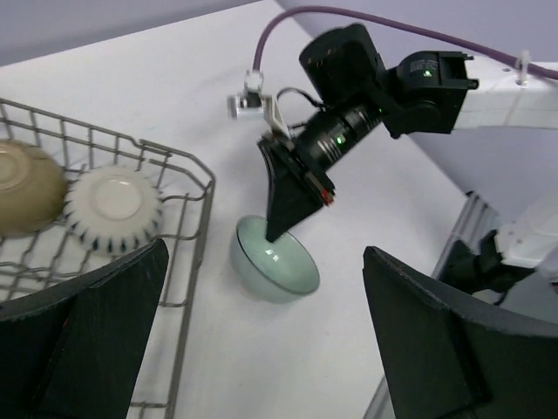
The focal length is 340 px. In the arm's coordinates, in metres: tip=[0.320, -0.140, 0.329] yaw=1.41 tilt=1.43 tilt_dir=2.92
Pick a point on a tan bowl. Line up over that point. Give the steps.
Tan bowl: at (33, 185)
Where the gripper would land: (165, 351)
Gap right in the image ≈ -0.172 m
Gap up in the image ≈ 0.143 m
Image right, in the arm's axes = (cos(yaw), sin(yaw)) = (cos(1.41), sin(1.41)) = (0.160, 0.987)
Image up, in the arm's axes = (-sin(yaw), cos(yaw)) = (-0.987, 0.160)
Move = gap right * image right + gap up * image up = -0.172 * (0.160, 0.987) + 0.143 * (-0.987, 0.160) = (-0.169, -0.147) m
New position = tip + move = (0.320, -0.140) + (-0.169, -0.147) = (0.151, -0.287) m
Distance to move = sqrt((-0.169)^2 + (-0.147)^2) = 0.224 m
Lined up already (within 0.02 m)? 0.224 >= 0.02, so no
